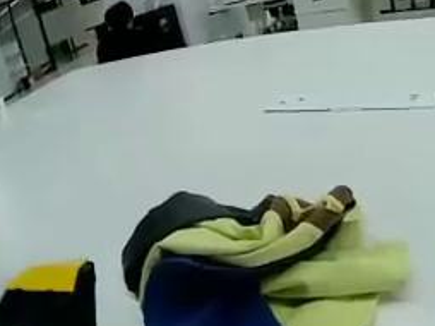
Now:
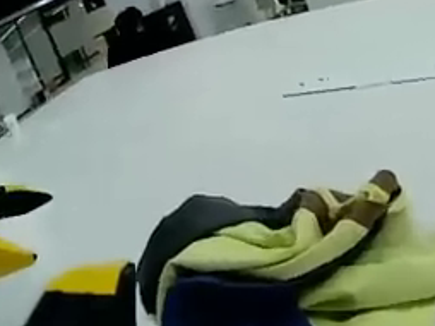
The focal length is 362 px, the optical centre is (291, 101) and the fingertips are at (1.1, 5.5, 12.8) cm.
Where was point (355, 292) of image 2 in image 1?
[308, 283]
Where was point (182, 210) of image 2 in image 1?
[168, 203]
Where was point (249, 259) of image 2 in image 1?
[222, 248]
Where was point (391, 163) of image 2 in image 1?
[350, 180]
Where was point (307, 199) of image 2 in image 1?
[275, 204]
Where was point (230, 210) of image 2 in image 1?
[209, 207]
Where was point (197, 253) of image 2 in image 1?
[179, 239]
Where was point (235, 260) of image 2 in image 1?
[211, 247]
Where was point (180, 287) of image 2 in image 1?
[163, 266]
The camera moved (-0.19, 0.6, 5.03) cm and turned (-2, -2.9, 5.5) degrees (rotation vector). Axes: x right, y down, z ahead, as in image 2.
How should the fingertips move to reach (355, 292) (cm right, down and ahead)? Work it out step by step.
In image 1: (308, 283)
Lens distortion: too large to triangulate
Depth by eye ≈ 20.7 cm
Right of the camera ≈ 4.1 cm
Down from the camera ≈ 12.3 cm
From the fingertips = (right, down, depth) − fingertips = (4.1, 12.3, 20.7) − (1.1, 5.5, 12.8) = (3.0, 6.8, 7.9) cm
Would the fingertips close on that exact spot? no
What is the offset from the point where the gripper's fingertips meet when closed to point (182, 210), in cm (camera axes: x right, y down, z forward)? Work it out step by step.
In image 1: (168, 203)
Lens distortion: too large to triangulate
Depth by eye ≈ 27.4 cm
Right of the camera ≈ -8.8 cm
Down from the camera ≈ 8.8 cm
From the fingertips = (right, down, depth) − fingertips = (-8.8, 8.8, 27.4) − (1.1, 5.5, 12.8) = (-9.9, 3.3, 14.6) cm
Would the fingertips close on that exact spot? no
